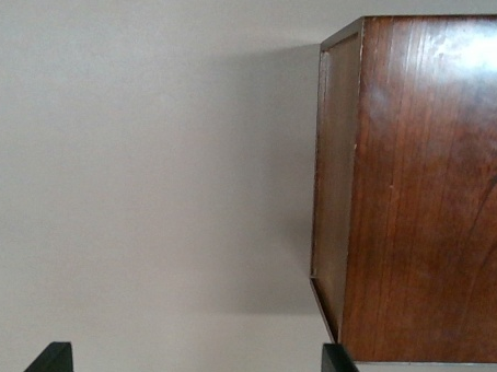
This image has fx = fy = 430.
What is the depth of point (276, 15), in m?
0.560
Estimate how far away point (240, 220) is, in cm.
63.3
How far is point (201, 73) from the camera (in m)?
0.583
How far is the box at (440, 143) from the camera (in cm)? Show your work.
Actual span ≈ 33.8 cm
Edge pixels: (440, 16), (440, 361)
Span in pixels = 361 − 16 = 345 px
Distance from the camera = focal length × actual span / span in pixels = 430 × 33.8 / 345 = 42.1 cm
